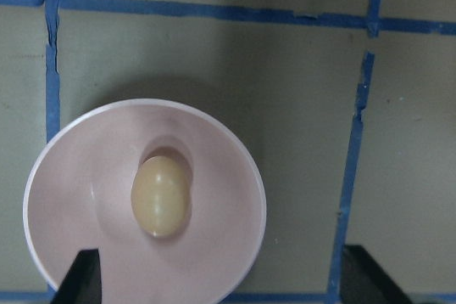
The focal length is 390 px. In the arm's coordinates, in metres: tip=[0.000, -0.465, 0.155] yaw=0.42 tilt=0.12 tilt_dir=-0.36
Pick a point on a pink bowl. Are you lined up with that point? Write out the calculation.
Pink bowl: at (76, 206)
Where the gripper would land: (188, 157)
Gap right in the image: about -0.084 m
Gap up in the image: about -0.031 m
Image right, in the arm's axes = (cos(yaw), sin(yaw)) = (cos(0.42), sin(0.42)) = (0.913, 0.408)
Image up, in the arm's axes = (-sin(yaw), cos(yaw)) = (-0.408, 0.913)
Move = gap right * image right + gap up * image up = -0.084 * (0.913, 0.408) + (-0.031) * (-0.408, 0.913) = (-0.064, -0.063) m
Goal = tip + move = (0.000, -0.465) + (-0.064, -0.063) = (-0.064, -0.528) m
Distance to move = sqrt((-0.064)^2 + (-0.063)^2) = 0.090 m
Lined up (within 0.02 m)? 0.090 >= 0.02, so no
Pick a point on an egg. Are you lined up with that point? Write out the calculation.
Egg: at (161, 187)
Where the gripper would land: (188, 157)
Gap right in the image: about -0.021 m
Gap up in the image: about -0.013 m
Image right, in the arm's axes = (cos(yaw), sin(yaw)) = (cos(0.42), sin(0.42)) = (0.913, 0.408)
Image up, in the arm's axes = (-sin(yaw), cos(yaw)) = (-0.408, 0.913)
Move = gap right * image right + gap up * image up = -0.021 * (0.913, 0.408) + (-0.013) * (-0.408, 0.913) = (-0.014, -0.020) m
Goal = tip + move = (0.000, -0.465) + (-0.014, -0.020) = (-0.014, -0.485) m
Distance to move = sqrt((-0.014)^2 + (-0.020)^2) = 0.024 m
Lined up (within 0.02 m)? 0.024 >= 0.02, so no
